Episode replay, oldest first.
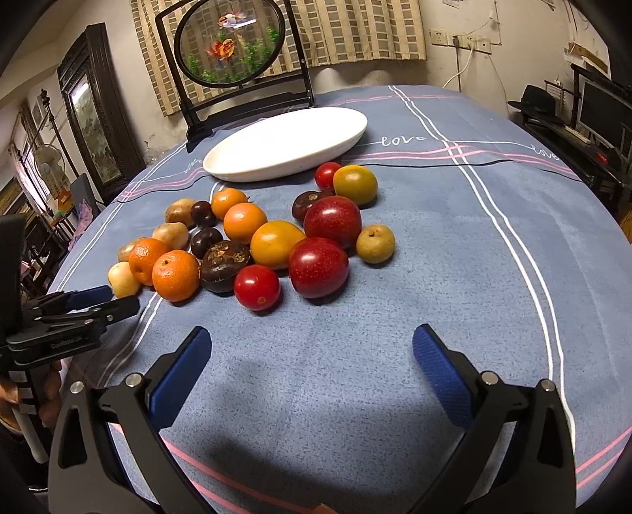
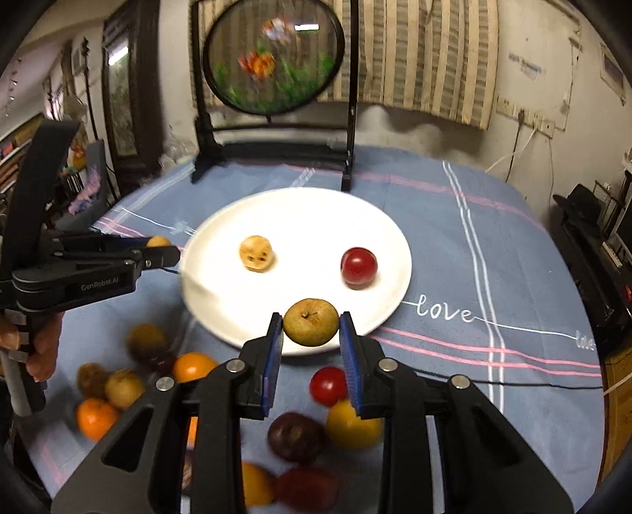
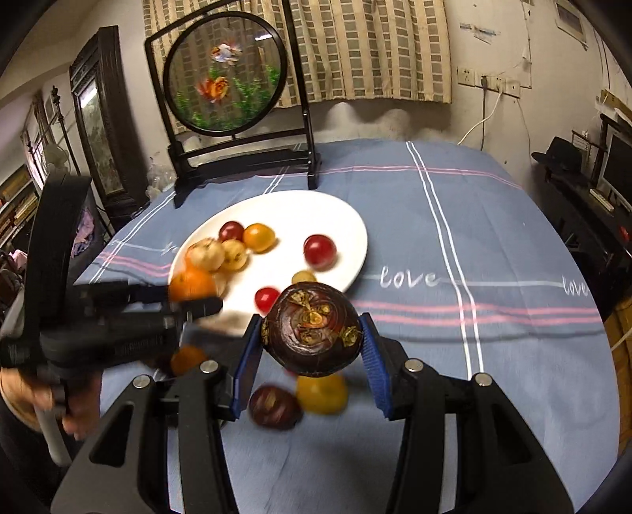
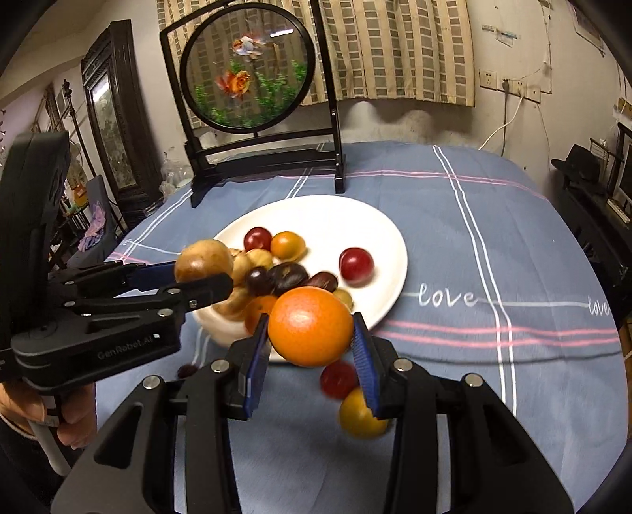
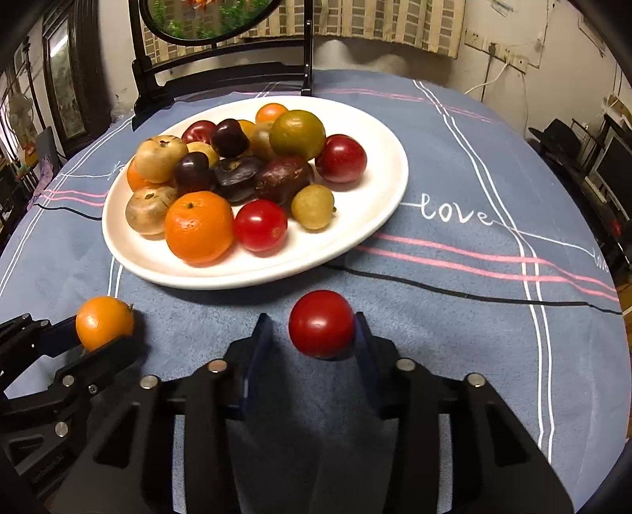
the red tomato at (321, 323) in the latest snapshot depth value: 10 centimeters
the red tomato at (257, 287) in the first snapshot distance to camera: 15 centimeters
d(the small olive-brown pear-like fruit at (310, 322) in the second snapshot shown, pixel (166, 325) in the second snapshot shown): 19 centimeters
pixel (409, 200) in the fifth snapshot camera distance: 18 centimeters
